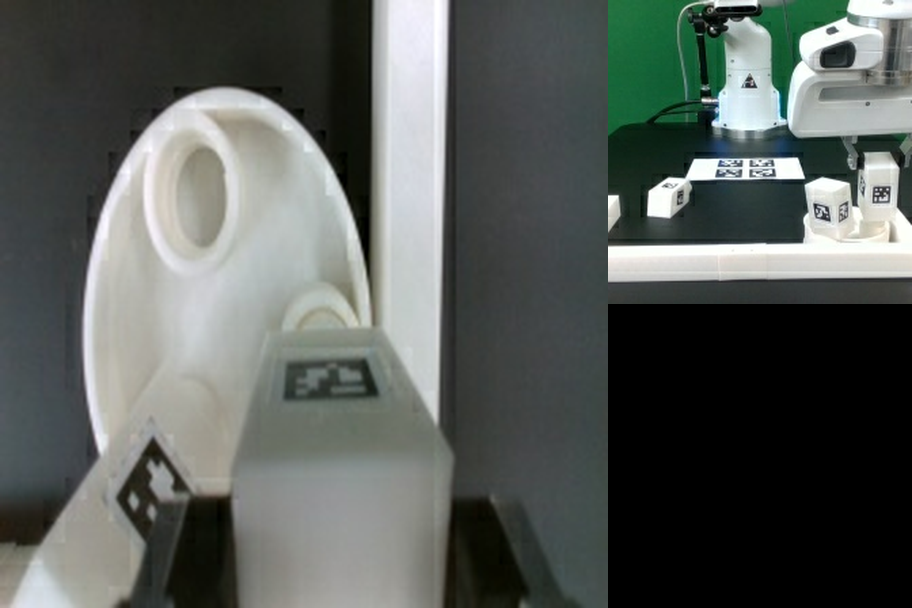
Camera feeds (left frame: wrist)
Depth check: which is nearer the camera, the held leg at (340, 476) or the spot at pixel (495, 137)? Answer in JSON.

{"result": "held leg at (340, 476)"}

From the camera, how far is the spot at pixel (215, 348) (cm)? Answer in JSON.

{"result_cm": 17.0}

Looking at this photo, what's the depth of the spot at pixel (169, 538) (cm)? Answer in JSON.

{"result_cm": 7.6}

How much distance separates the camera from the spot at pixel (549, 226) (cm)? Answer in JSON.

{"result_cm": 17.8}

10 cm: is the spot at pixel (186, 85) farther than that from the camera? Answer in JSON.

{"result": true}

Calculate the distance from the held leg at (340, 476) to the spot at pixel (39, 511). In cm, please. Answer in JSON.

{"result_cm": 16.2}

